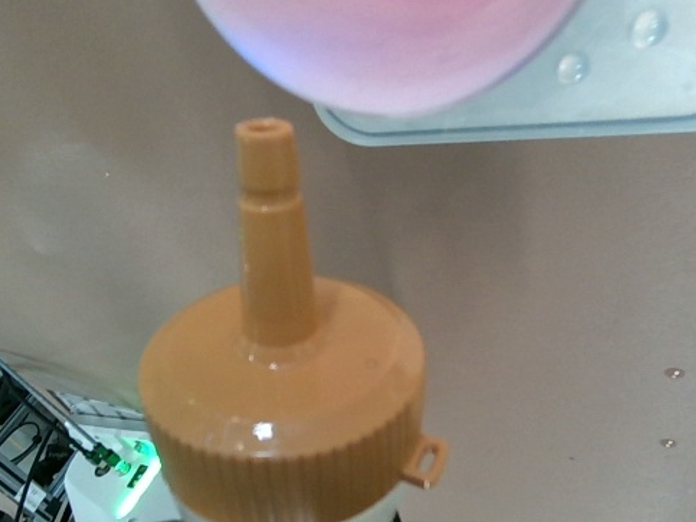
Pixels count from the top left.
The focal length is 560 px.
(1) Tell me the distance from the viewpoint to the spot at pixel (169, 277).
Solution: 15.6 in
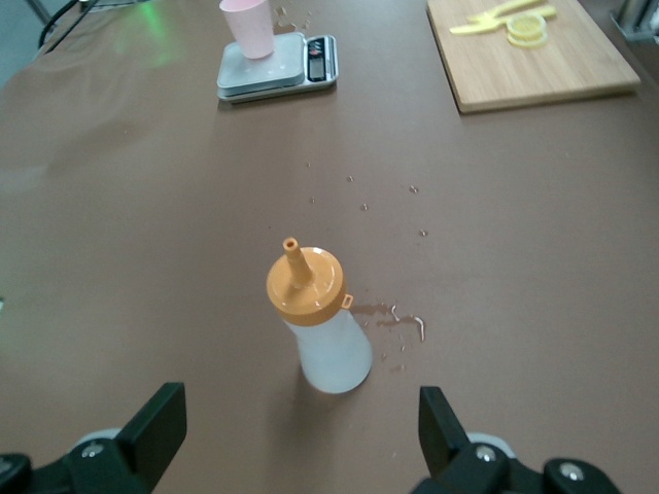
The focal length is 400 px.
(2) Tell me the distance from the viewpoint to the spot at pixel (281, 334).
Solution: 16.5 in
